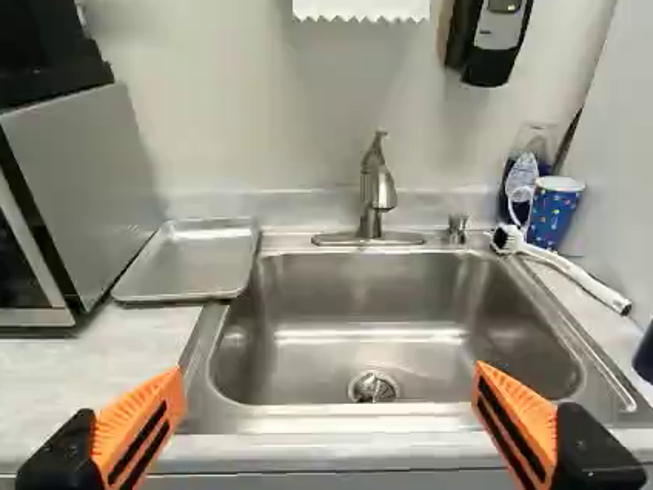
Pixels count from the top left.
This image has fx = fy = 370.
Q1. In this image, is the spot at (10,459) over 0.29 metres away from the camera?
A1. yes

